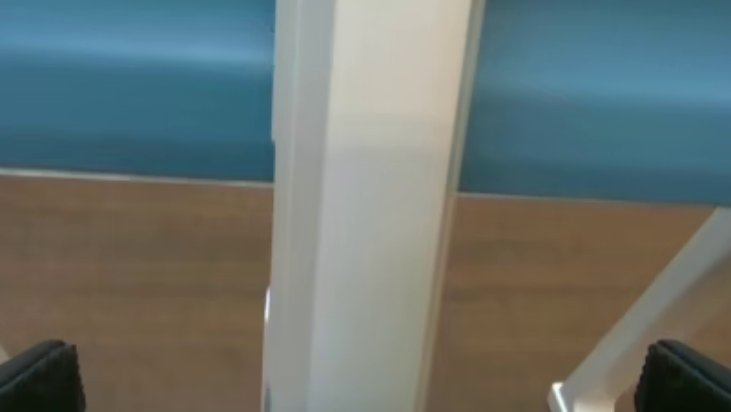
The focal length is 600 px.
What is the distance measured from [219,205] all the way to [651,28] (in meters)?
0.37

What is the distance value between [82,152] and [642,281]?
1.304ft

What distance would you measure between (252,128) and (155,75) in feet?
0.06

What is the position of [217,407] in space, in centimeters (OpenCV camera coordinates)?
(-7.3, 10.0, 30.3)

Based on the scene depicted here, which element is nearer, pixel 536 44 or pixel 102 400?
pixel 536 44

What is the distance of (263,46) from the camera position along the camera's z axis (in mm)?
93

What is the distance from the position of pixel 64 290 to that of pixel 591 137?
0.34 meters

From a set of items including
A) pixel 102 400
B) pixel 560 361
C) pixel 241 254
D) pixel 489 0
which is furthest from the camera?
pixel 241 254

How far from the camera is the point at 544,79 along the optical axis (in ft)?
0.32

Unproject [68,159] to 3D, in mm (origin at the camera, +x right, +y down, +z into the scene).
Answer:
(-50, -8, 98)

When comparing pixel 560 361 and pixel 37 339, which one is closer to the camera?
pixel 37 339

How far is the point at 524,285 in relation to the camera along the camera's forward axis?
39.8 cm

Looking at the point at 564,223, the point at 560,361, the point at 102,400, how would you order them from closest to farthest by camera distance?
the point at 102,400
the point at 560,361
the point at 564,223

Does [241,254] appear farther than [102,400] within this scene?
Yes

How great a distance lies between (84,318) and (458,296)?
22.2 centimetres

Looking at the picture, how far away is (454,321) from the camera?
14.39 inches

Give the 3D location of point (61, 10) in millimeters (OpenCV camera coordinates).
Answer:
(-48, -31, 91)

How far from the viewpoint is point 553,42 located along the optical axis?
0.10m

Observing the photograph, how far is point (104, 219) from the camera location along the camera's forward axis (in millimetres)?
405

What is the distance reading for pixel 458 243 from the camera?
427mm

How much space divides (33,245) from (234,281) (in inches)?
5.21

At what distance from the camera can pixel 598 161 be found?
0.10m

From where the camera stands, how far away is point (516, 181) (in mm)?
105
